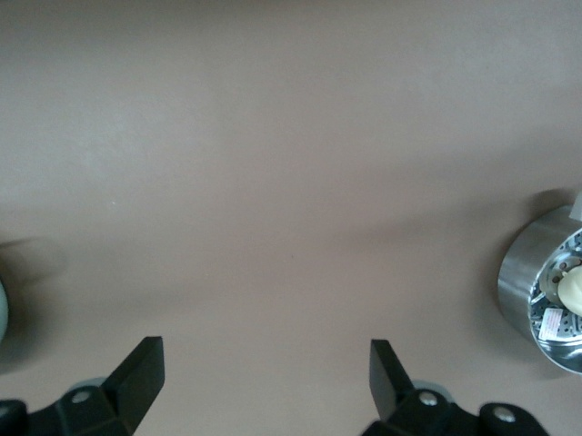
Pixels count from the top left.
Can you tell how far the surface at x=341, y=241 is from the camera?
Approx. 20.8 inches.
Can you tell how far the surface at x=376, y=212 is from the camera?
Approx. 20.5 inches.
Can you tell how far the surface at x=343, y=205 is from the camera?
Approx. 20.4 inches.
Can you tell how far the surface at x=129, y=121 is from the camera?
Approx. 19.2 inches.
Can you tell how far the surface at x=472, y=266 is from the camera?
Approx. 21.2 inches.
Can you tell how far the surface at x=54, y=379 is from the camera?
Approx. 23.0 inches.
